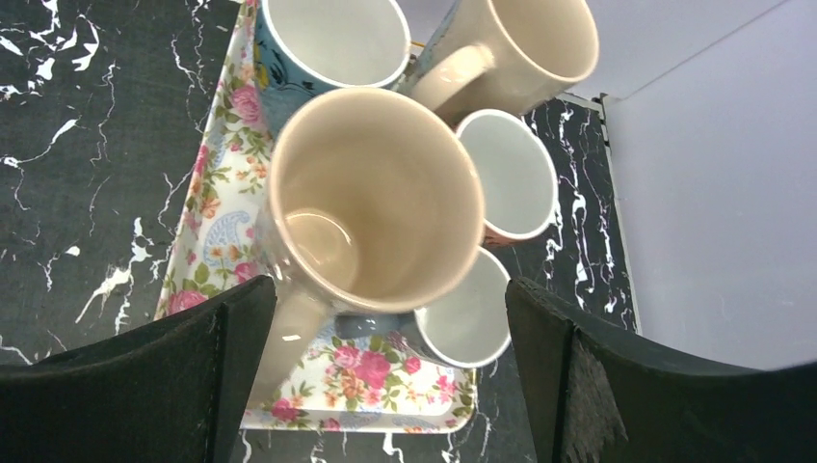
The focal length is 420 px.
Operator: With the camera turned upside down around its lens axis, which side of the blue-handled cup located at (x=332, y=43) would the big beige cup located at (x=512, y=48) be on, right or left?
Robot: left
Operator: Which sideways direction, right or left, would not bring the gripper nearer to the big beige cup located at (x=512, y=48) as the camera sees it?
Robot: left
